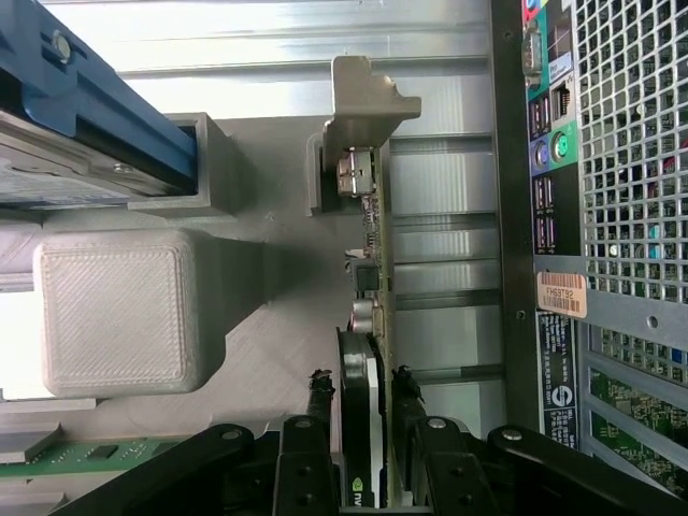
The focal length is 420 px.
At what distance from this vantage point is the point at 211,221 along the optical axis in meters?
0.209

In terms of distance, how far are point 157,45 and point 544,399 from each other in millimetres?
260

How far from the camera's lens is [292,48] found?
213mm

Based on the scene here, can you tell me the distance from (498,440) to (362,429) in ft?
0.163

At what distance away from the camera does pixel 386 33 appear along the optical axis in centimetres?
21.4

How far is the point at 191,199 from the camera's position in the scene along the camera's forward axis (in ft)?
0.559

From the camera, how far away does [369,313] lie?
0.466ft

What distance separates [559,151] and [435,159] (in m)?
0.061

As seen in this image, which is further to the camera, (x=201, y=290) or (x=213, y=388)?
(x=213, y=388)

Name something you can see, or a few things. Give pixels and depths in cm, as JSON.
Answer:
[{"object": "gpu", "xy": [368, 313], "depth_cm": 14.2}]

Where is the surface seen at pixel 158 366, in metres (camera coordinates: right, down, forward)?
(-0.030, 0.017, 0.070)

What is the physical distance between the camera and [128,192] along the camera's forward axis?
0.159 meters

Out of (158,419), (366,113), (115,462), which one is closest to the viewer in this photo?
(366,113)

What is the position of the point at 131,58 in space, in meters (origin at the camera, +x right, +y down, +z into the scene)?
(-0.107, -0.103, 0.211)

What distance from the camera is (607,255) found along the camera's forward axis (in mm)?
149

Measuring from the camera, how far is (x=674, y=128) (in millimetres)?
118

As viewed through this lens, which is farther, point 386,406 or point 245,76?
point 245,76

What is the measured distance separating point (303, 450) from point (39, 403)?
174mm
